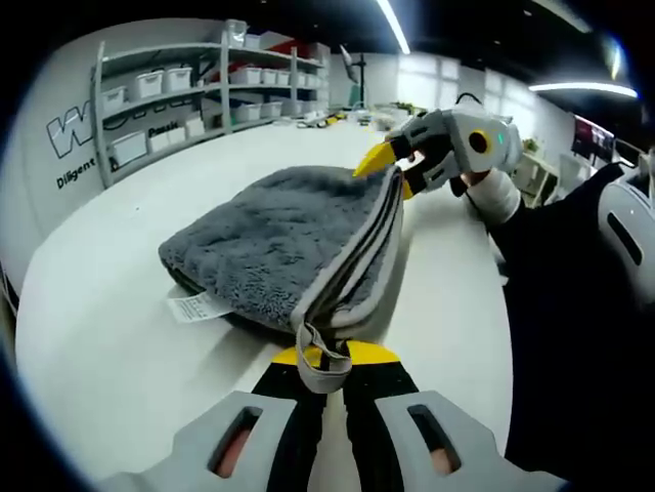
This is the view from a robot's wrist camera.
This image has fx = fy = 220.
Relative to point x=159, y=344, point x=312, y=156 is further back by 418 millimeters.
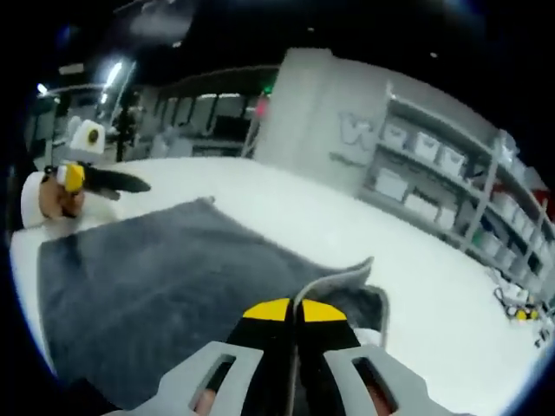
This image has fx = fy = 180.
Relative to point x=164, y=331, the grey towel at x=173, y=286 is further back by 48 millimeters.
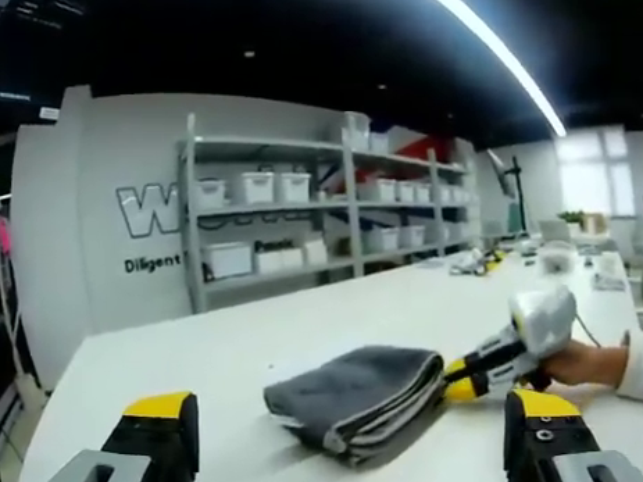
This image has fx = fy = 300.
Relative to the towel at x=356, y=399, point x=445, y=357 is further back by 167 millimeters.
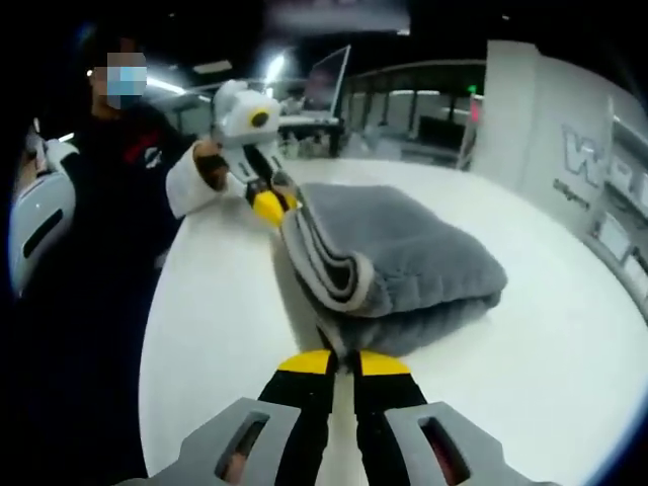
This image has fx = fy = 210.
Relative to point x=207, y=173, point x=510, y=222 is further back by 138 millimeters.
